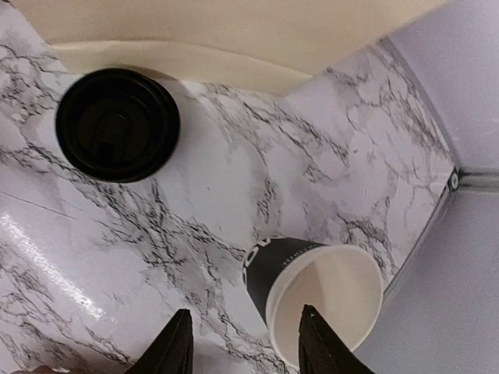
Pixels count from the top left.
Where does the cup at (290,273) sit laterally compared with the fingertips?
About 0.026 meters right, I think.
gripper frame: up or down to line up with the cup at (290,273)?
The gripper should go down.
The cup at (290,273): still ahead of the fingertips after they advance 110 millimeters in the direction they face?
no
